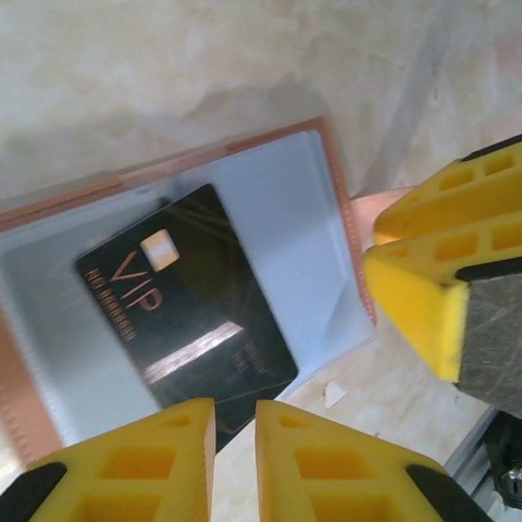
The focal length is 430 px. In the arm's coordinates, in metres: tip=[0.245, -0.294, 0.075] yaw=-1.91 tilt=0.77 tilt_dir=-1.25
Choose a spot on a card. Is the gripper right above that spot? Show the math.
Card: pixel (185, 315)
Going straight down, the gripper lands at: (137, 371)
Gap right in the picture ≈ 0.016 m
Gap up in the picture ≈ 0.016 m
Picture right, in the arm's axes = (cos(yaw), sin(yaw)) = (cos(-1.91), sin(-1.91)) = (-0.333, -0.943)
Picture up, in the arm's axes = (-sin(yaw), cos(yaw)) = (0.943, -0.333)
Move = gap right × picture right + gap up × picture up = 0.016 × (-0.333, -0.943) + 0.016 × (0.943, -0.333) = (0.010, -0.020) m
Target = tip + move = (0.245, -0.294) + (0.010, -0.020) = (0.255, -0.314) m
Distance to move = √(0.010² + (-0.020)²) = 0.022 m
Lined up (within 0.02 m)? 0.022 ≥ 0.02, so no
